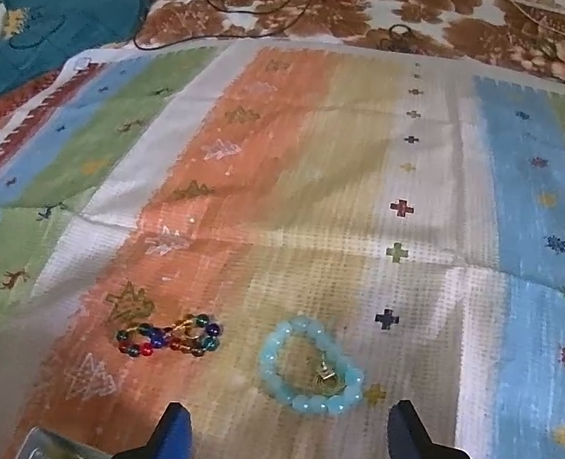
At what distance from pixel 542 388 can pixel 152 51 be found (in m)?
0.748

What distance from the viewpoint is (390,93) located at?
507 millimetres

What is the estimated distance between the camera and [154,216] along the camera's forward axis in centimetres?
38.1

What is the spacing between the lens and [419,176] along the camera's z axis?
38.3 centimetres

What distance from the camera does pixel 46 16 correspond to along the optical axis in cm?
75.7

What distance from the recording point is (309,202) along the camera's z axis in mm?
369

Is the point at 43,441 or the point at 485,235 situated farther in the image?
the point at 485,235

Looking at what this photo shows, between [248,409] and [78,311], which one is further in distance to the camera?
[78,311]

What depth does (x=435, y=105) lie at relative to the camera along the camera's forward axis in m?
0.485

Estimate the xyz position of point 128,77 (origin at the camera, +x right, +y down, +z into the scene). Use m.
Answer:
(-0.242, -0.249, 0.631)

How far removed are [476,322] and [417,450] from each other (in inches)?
8.18

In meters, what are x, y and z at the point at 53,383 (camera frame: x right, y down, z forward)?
(-0.163, 0.101, 0.261)

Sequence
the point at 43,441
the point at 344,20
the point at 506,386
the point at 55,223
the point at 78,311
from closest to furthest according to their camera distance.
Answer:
the point at 43,441 → the point at 506,386 → the point at 78,311 → the point at 55,223 → the point at 344,20

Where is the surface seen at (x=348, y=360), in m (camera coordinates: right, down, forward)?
(0.042, 0.082, 0.261)

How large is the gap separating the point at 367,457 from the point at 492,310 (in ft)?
0.445

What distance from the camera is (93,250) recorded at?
0.355m

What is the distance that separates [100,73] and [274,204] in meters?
0.503

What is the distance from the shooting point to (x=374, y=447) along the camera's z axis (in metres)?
0.217

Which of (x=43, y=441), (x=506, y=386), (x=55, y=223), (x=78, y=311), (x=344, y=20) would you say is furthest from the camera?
(x=344, y=20)

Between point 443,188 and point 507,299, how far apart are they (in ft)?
0.420

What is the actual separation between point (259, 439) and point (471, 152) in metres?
0.339

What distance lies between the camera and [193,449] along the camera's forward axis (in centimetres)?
22.9
